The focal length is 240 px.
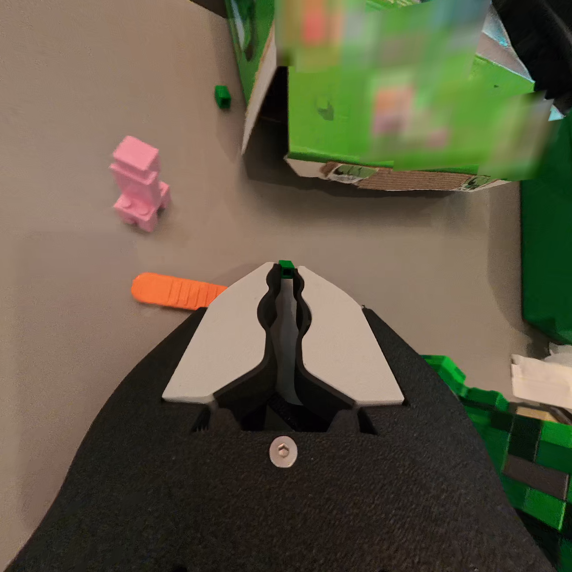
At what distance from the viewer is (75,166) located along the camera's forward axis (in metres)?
0.126

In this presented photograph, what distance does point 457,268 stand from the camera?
22.2cm

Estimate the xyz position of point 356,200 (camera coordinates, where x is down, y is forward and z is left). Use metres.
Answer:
(-0.070, 0.196, -0.058)

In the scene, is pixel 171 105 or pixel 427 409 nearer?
pixel 427 409

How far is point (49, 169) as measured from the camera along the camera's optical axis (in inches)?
4.78

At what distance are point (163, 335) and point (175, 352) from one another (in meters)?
0.054

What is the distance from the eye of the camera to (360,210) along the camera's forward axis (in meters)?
0.195

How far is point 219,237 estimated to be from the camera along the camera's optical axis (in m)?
0.146

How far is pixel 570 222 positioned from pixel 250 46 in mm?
324

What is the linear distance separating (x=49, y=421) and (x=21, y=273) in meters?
0.066

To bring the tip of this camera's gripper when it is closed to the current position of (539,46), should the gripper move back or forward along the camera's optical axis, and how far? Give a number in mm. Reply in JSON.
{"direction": "forward", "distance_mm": 364}

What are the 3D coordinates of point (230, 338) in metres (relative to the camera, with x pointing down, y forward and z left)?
(0.018, 0.081, 0.019)

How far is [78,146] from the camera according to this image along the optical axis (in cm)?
12.9

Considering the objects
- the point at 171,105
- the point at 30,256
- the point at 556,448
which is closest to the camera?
the point at 556,448

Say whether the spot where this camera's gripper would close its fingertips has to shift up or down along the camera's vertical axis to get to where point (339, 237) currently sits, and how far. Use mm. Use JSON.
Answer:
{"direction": "up", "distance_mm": 27}

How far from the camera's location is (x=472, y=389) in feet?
0.387

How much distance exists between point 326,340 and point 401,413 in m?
0.029

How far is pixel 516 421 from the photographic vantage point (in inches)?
3.68

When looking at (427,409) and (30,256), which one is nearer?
(427,409)

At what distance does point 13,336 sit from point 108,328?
0.109ft

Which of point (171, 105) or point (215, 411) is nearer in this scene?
point (215, 411)

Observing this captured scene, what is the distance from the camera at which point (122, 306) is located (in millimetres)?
119

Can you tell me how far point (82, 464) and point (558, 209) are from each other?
1.318ft

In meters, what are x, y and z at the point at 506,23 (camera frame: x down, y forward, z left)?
(-0.622, 0.569, -0.521)

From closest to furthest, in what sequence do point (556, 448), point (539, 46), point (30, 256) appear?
point (556, 448) → point (30, 256) → point (539, 46)

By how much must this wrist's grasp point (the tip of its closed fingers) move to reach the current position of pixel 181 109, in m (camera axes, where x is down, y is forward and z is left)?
(-0.106, 0.014, 0.069)

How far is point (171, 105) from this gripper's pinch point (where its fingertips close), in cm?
13.1
